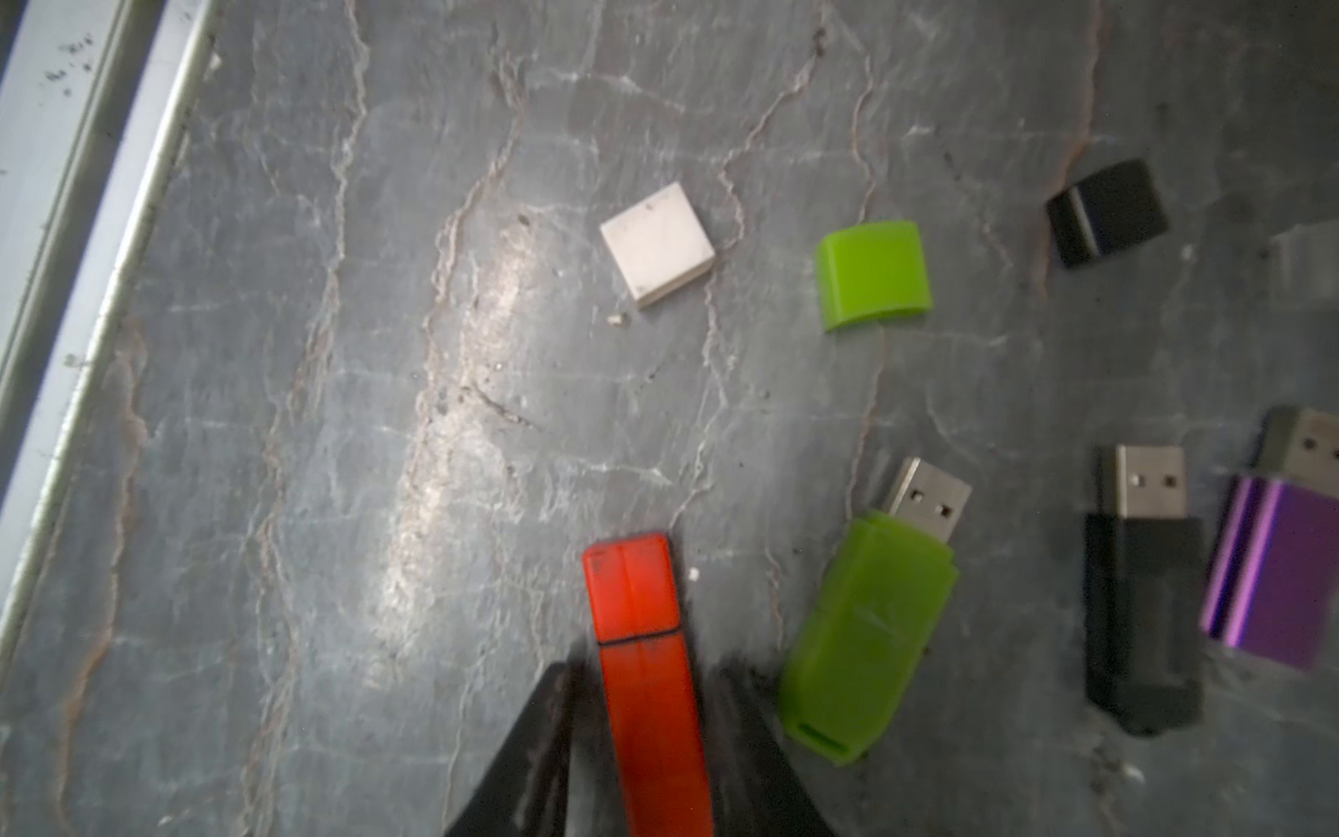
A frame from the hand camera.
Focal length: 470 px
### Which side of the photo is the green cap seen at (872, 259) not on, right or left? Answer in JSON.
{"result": "left"}

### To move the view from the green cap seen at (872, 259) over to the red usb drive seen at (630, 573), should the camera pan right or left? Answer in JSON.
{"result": "left"}

